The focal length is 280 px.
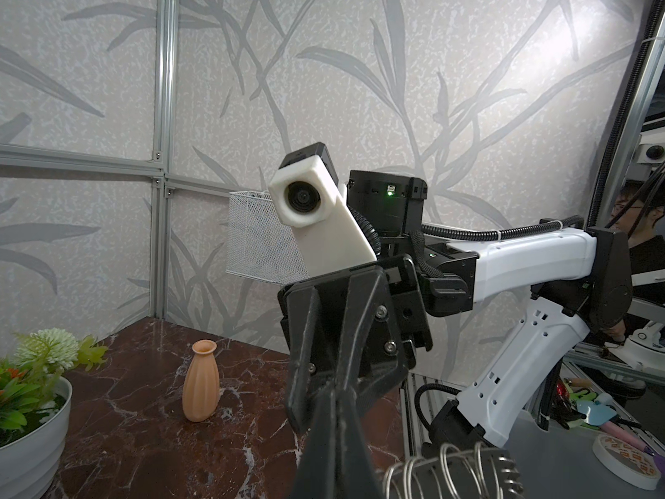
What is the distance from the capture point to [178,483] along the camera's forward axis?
0.404m

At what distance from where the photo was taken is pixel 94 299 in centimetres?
65.7

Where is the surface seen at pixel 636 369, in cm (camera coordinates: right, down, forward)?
(104.5, 38.6, 94.8)

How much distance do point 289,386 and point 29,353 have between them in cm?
45.7

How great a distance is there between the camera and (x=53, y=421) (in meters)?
0.342

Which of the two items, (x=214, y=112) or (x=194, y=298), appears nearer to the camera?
(x=214, y=112)

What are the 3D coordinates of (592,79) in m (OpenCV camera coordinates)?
(0.530, -0.323, 0.561)

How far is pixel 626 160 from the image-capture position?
545mm

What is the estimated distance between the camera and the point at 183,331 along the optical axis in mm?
749

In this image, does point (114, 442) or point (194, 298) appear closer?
point (114, 442)

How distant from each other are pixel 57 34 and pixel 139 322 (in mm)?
593

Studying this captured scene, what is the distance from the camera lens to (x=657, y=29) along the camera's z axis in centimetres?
50.7

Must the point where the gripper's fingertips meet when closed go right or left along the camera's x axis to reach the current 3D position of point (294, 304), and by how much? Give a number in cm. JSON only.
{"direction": "left", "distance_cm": 2.4}

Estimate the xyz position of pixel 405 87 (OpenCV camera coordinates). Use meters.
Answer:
(0.166, -0.341, 0.629)

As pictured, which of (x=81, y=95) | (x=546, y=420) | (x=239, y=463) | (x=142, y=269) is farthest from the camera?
(x=142, y=269)

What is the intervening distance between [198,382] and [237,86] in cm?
63.0

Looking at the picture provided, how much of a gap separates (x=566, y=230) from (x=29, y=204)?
0.846 m

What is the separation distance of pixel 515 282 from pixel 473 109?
1.490ft

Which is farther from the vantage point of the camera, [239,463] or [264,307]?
[264,307]

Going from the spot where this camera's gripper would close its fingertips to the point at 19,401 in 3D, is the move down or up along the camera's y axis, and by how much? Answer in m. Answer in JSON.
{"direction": "down", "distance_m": 0.109}

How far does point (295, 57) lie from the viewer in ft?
2.172

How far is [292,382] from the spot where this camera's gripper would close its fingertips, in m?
0.039

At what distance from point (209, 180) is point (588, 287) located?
79.0 cm

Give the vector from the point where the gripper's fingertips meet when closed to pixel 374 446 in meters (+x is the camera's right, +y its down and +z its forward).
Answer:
(0.077, 0.287, 0.419)

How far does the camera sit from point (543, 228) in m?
0.340

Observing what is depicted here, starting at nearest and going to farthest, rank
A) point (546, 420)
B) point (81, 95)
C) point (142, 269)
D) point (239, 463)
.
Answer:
1. point (239, 463)
2. point (81, 95)
3. point (546, 420)
4. point (142, 269)

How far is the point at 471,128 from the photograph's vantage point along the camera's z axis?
61.9cm
